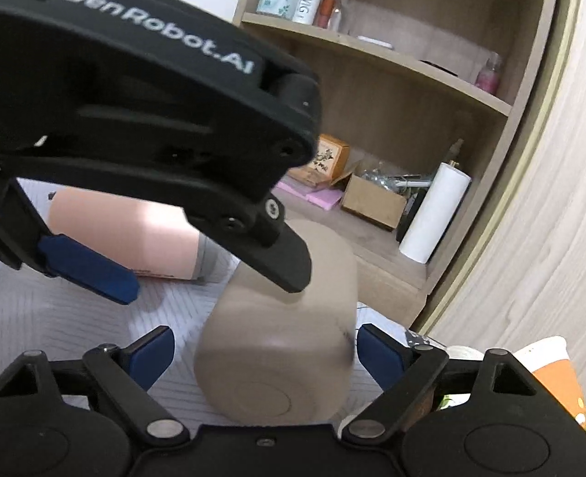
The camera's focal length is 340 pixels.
Operator: What's the camera depth reading for the spot at pixel (457, 113)?
Robot: 651 mm
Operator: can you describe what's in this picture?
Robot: a black gripper with blue pads is around a beige rounded object on a light striped surface, with a pink cylinder lying nearby, an orange and white item at the right, and wooden shelves holding assorted things behind.
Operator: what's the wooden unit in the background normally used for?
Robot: storing things on shelves
Operator: From the pink cup at (123, 220), how far is the tan cup at (283, 348)?
Robot: 136 mm
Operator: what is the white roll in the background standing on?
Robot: a wooden shelf
Operator: Please verify whether the lens is less than 400 mm from the pink cup at (123, 220). Write 1 for yes and 0 for no.
Robot: 1
Operator: Taking the tan cup at (283, 348) as the closer one, how much farther is the spot at pixel (482, 114)?
Robot: 451 mm
